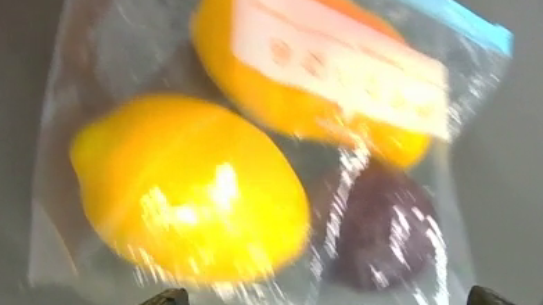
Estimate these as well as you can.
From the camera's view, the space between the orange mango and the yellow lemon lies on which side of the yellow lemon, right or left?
right
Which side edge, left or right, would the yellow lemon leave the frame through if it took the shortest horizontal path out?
left
